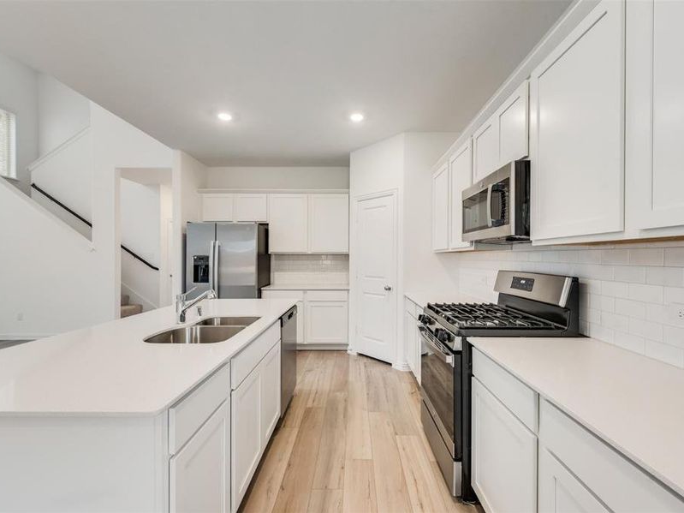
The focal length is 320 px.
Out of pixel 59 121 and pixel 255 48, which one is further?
pixel 59 121

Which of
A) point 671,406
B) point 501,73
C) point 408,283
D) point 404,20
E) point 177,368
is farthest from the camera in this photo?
point 408,283

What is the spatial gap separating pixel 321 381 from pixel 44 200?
695cm

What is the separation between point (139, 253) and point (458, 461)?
709 cm

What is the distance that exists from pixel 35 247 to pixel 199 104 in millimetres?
4158

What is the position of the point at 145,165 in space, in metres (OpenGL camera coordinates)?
(-2.76, 1.28, -4.66)

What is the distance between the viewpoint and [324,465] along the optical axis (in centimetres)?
203

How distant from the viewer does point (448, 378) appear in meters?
1.73

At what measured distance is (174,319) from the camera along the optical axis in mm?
2143

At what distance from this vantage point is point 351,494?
5.82 feet

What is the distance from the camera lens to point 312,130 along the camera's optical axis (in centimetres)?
368

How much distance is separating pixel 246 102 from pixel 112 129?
2.86 m

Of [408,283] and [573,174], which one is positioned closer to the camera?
[573,174]

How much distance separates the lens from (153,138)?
4.29m

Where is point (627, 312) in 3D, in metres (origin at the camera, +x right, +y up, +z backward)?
(1.25, -0.24, -1.39)

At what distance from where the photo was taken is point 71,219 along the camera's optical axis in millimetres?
6612

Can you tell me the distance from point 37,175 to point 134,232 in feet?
7.19

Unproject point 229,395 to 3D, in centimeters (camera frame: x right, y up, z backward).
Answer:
(-51, -63, -148)

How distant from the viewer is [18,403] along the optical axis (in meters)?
0.94

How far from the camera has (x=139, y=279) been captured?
6597mm

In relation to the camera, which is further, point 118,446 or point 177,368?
point 177,368

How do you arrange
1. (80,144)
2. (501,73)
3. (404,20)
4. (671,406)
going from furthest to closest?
(80,144) > (501,73) > (404,20) > (671,406)

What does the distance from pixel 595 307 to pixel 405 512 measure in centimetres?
141
